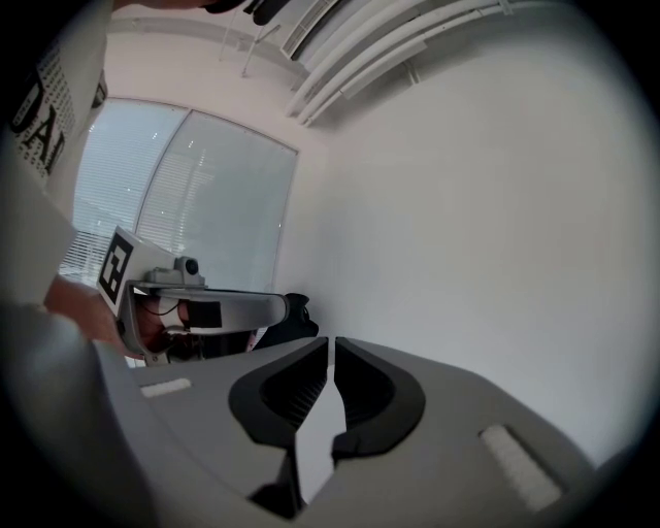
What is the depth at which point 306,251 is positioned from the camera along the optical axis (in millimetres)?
1426

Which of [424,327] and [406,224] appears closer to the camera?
[424,327]

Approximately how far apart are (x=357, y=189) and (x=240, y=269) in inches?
41.65

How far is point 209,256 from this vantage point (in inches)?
37.55

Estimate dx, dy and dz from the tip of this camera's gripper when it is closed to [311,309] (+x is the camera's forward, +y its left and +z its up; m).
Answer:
(1.179, 0.156, -0.359)

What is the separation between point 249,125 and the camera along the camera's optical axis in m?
1.02

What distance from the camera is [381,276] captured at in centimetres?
81.7

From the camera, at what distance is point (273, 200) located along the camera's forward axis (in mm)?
1231

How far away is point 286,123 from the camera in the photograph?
1230 millimetres

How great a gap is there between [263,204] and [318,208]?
50.8 centimetres

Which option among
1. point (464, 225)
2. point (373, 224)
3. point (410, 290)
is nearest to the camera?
point (464, 225)

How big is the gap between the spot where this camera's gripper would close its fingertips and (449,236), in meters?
0.70

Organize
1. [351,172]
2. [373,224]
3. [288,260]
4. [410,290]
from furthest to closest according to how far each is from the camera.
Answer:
[288,260] > [351,172] > [373,224] > [410,290]

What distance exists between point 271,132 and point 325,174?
2.187 ft

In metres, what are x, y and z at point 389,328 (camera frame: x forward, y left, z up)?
(0.727, -0.295, -0.340)

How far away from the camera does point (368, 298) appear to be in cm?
85.9

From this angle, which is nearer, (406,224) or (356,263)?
(406,224)

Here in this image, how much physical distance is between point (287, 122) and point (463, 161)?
1597 mm

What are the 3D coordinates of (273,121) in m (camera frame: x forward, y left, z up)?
(1.154, 0.556, 1.363)

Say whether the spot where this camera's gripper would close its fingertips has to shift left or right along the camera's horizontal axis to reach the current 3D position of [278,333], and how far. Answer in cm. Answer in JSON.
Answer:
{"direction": "left", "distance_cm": 36.3}

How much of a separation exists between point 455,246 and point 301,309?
0.92 metres

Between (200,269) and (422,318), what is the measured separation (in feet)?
4.51

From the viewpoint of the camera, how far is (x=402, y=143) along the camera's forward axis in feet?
2.53

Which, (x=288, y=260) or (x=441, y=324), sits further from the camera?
(x=288, y=260)

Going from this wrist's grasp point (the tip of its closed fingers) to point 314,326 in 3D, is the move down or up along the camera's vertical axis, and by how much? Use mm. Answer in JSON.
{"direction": "down", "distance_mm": 357}

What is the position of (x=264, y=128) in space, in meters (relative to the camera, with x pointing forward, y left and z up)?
(1.116, 0.617, 1.235)

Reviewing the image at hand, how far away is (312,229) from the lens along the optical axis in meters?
1.46
